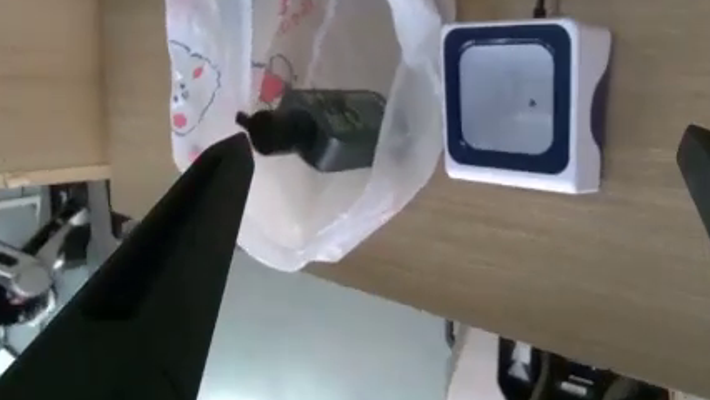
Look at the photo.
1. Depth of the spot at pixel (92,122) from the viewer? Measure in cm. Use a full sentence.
The z-distance from the camera to the spot at pixel (92,122) is 77.7 centimetres.
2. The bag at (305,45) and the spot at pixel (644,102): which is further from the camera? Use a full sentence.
Comparing how far the bag at (305,45) and the spot at pixel (644,102) are from the camera, the farther is the bag at (305,45).
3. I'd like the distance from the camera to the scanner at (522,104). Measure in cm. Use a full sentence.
The scanner at (522,104) appears at a camera distance of 31.0 centimetres.
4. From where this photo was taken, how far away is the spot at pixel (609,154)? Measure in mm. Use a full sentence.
The depth of the spot at pixel (609,154) is 330 millimetres.
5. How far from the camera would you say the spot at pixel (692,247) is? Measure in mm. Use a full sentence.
The spot at pixel (692,247) appears at a camera distance of 304 millimetres.
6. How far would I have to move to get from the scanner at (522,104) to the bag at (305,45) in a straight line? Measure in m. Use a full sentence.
The distance separating the scanner at (522,104) and the bag at (305,45) is roughly 0.253 metres.
